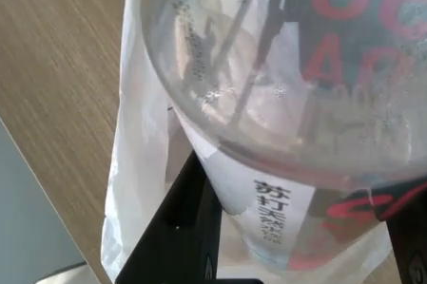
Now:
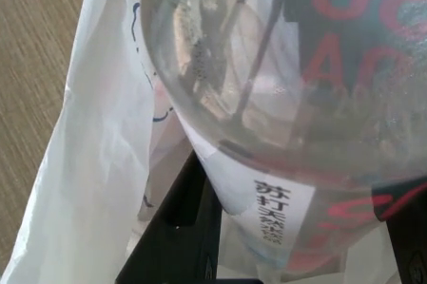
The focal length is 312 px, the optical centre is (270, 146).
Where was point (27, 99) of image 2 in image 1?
[65, 100]
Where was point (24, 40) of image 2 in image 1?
[55, 53]
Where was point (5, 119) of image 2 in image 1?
[51, 116]
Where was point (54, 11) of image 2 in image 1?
[76, 29]
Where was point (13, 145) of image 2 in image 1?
[60, 135]
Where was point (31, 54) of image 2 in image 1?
[63, 65]
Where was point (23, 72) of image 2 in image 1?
[59, 79]
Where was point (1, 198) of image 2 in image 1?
[58, 174]
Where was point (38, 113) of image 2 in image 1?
[75, 110]
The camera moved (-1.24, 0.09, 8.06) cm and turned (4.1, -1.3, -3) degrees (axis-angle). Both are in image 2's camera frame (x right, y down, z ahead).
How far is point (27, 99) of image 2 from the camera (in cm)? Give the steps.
Match in image 1: (65, 100)
Lens distortion: small
Corrected for the turn = (65, 100) rotated by (-4.1, 1.3, 3) degrees = (79, 113)
Shift in x = 79 - 27 = 52 px
Pixels from centre = 79 - 270 = -191 px
Depth = (focal length * move right - pixels from centre * move ahead) / shift = (312 * (-1.24) - (-191) * 8.06) / 52 = (-386.88 - (-1539.46)) / 52 = 1152.58 / 52 = 22.2 cm
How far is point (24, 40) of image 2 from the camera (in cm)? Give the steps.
Match in image 1: (55, 53)
Lens distortion: small
Corrected for the turn = (55, 53) rotated by (-4.1, 1.3, 3) degrees = (74, 68)
Shift in x = 74 - 24 = 50 px
Pixels from centre = 74 - 270 = -196 px
Depth = (focal length * move right - pixels from centre * move ahead) / shift = (312 * (-1.24) - (-196) * 8.06) / 50 = (-386.88 - (-1579.76)) / 50 = 1192.88 / 50 = 23.9 cm
